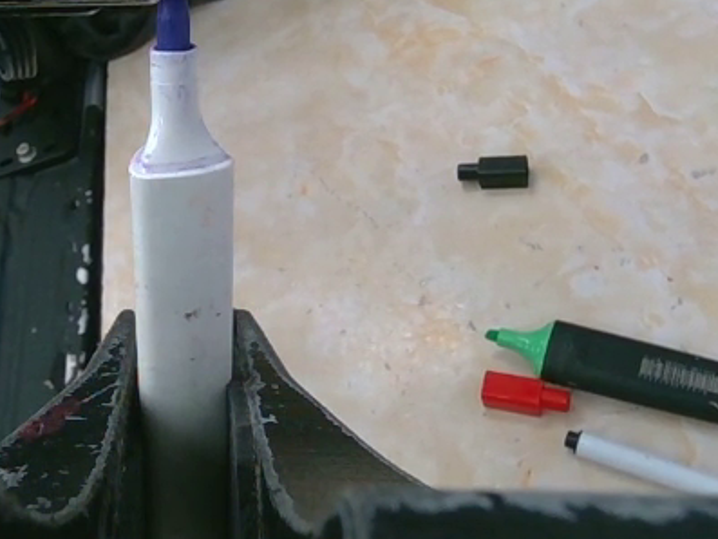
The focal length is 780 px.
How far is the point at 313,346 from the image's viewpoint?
1.271 ft

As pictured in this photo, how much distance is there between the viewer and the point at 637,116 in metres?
0.412

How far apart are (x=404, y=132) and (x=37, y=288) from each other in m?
0.234

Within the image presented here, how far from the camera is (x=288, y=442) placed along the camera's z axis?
87mm

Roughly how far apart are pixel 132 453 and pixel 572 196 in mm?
344

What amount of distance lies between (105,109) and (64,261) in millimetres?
132

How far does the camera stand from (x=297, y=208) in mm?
435

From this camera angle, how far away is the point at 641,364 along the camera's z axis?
0.334m

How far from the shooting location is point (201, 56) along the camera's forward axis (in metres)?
0.527

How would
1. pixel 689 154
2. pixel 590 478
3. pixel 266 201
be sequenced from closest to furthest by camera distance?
pixel 590 478 → pixel 689 154 → pixel 266 201

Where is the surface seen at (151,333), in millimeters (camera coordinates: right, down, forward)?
(-27, 8, 98)

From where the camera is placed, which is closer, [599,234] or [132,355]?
[132,355]

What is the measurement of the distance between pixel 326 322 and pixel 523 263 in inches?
3.82

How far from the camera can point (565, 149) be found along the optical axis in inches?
16.24

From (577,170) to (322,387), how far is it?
164mm

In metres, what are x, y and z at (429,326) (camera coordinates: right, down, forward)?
(0.031, 0.026, 0.379)

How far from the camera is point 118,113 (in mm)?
517

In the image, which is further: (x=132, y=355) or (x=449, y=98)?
(x=449, y=98)

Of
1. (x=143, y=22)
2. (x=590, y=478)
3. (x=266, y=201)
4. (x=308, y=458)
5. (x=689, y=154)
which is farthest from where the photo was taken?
(x=143, y=22)

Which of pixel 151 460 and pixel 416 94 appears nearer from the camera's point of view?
pixel 151 460

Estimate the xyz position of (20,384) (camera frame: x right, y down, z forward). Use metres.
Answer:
(-0.187, 0.064, 0.412)

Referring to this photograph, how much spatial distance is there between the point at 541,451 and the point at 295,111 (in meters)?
0.244

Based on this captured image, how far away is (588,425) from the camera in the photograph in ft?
1.116
